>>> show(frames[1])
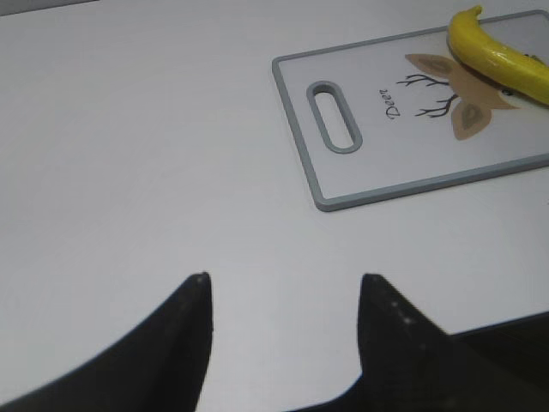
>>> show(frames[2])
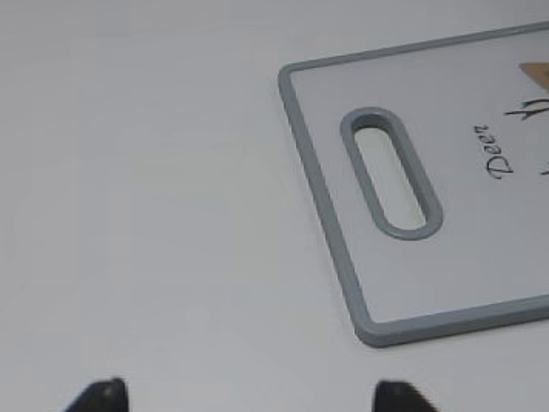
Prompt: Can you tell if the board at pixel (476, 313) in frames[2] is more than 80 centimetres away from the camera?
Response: no

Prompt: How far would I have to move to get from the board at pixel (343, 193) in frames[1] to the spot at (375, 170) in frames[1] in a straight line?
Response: Close to 4.2 centimetres.

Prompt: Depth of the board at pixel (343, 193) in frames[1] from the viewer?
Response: Around 40.0 centimetres.

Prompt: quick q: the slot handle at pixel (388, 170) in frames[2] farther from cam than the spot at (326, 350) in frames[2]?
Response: yes

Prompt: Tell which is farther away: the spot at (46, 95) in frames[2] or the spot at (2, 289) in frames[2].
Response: The spot at (46, 95) in frames[2] sits farther back.

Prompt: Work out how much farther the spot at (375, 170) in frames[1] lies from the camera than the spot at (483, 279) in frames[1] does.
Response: By about 5.9 centimetres.

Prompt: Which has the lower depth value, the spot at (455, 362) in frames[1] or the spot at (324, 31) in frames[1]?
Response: That would be the spot at (455, 362) in frames[1].

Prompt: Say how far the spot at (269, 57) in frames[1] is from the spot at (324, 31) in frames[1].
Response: Estimated: 8.5 centimetres.

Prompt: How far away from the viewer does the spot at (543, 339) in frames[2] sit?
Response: I'd say 38.9 centimetres.

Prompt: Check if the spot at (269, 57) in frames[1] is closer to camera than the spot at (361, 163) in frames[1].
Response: no

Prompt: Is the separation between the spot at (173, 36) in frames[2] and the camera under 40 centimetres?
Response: no

